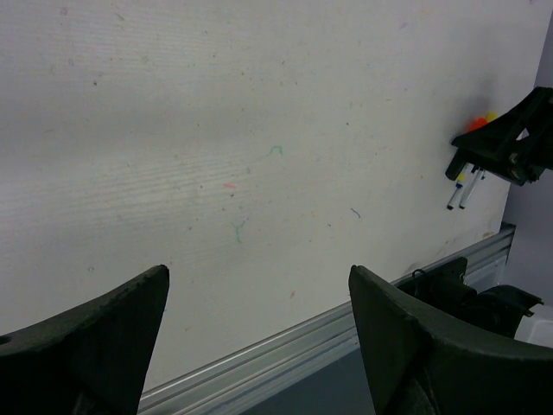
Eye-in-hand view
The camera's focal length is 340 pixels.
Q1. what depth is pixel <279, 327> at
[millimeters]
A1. 418 mm

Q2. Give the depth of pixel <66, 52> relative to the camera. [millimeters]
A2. 224 mm

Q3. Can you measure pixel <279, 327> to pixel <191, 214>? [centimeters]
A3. 19.5 cm

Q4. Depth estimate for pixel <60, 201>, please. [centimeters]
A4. 24.7 cm

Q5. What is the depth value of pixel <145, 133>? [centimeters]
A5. 26.7 cm

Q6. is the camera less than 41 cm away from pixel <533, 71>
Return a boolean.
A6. false

